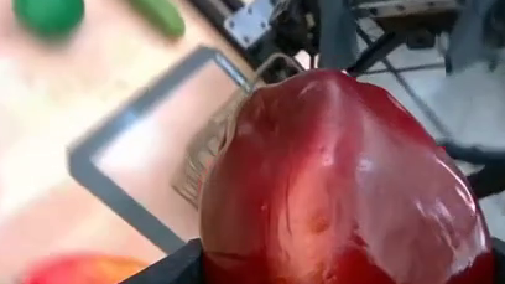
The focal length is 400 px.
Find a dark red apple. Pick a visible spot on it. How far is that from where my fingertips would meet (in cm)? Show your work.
Where the fingertips would meet: pixel (347, 255), depth ≈ 11.0 cm
Dark red apple: pixel (343, 237), depth ≈ 7.6 cm
Ahead = object depth - fingertip depth = 7.6 - 11.0 = -3.4 cm
Right of the fingertips ≈ -0.4 cm
Down from the fingertips ≈ -0.9 cm
Straight-line distance = √(ahead² + right² + down²) = √((-3.4)² + (-0.4)² + (-0.9)²) = 3.5 cm
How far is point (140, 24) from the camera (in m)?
0.55
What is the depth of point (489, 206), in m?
2.68
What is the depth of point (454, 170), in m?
0.09
